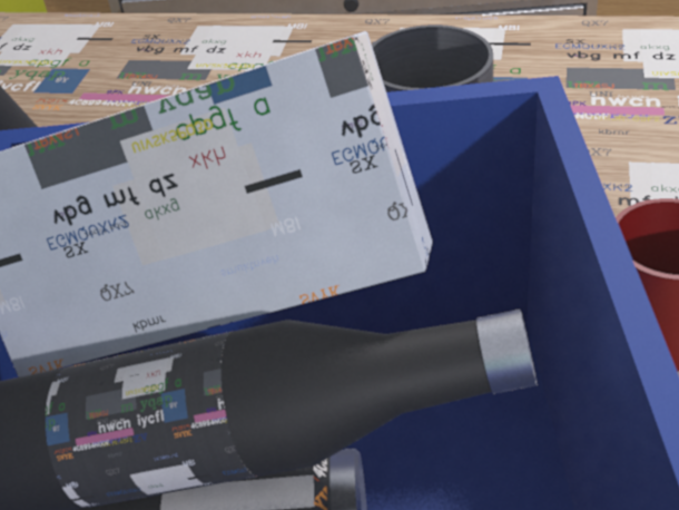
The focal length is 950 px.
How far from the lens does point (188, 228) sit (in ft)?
1.276

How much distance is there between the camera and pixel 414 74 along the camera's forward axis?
0.690 m

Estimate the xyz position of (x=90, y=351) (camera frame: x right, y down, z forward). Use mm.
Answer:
(-107, 42, 411)

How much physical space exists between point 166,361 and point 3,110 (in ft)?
0.741

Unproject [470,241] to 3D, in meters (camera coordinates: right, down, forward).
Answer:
(0.075, -0.008, 0.549)

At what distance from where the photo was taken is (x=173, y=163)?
38.2 centimetres

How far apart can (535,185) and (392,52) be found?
7.87 inches

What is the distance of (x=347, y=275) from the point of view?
384mm

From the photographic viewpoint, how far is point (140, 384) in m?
0.376

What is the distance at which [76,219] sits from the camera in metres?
0.396

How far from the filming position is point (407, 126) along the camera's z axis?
496 millimetres

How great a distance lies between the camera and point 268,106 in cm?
37.0

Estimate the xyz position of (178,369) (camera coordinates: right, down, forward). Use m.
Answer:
(-0.063, 0.045, 0.376)

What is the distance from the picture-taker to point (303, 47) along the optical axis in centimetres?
88.9
